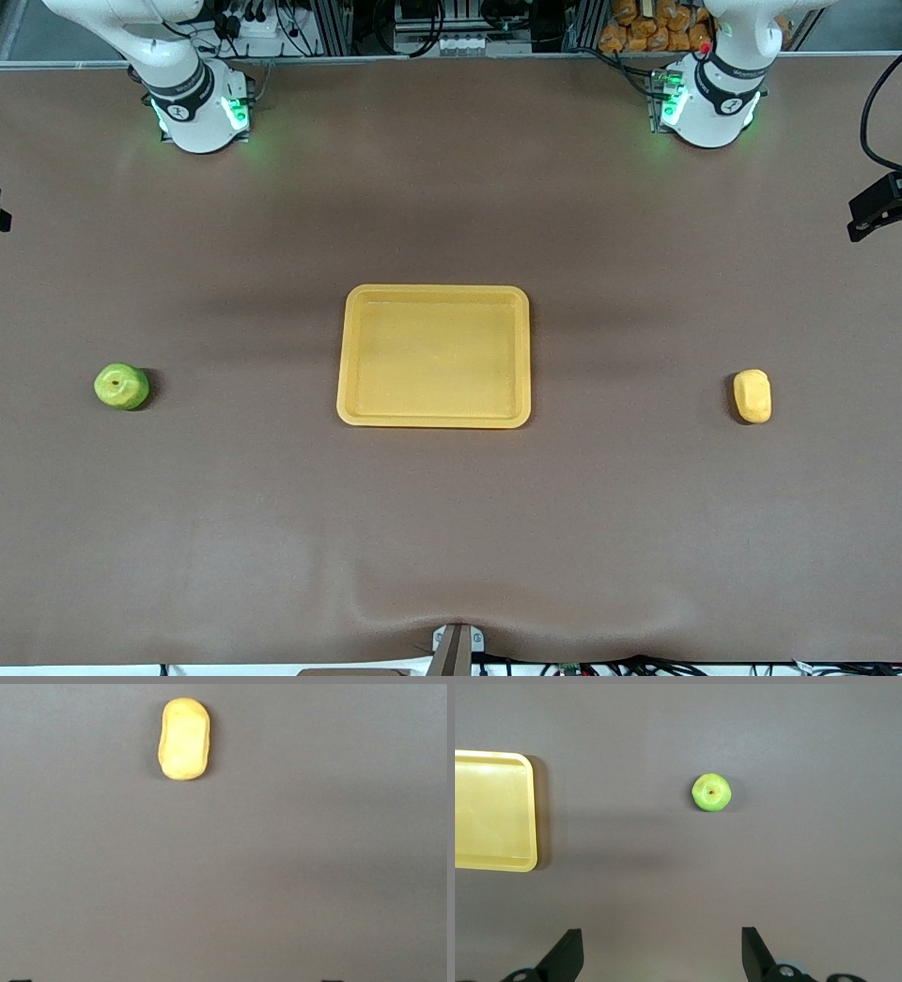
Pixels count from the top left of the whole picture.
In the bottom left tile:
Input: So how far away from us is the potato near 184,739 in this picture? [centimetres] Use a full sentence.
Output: From where the picture was taken, the potato near 184,739 is about 53.4 cm away.
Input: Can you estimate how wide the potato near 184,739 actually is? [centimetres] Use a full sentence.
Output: The real-world width of the potato near 184,739 is close to 5.8 cm.
